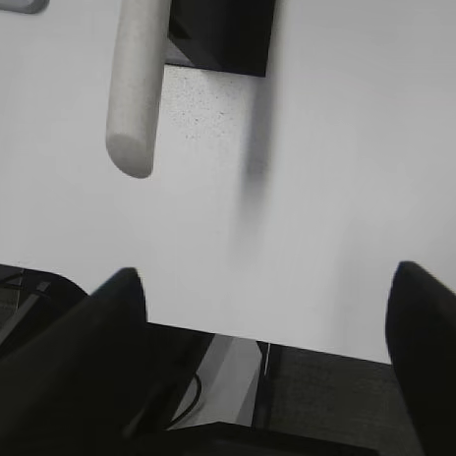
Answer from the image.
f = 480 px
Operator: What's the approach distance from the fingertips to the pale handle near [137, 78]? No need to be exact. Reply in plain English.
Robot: The gripper's remaining advance to be level with the pale handle near [137, 78] is 10 cm.
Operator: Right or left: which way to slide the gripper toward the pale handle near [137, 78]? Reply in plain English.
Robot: To bring the tool in line with the pale handle near [137, 78], nudge it left.
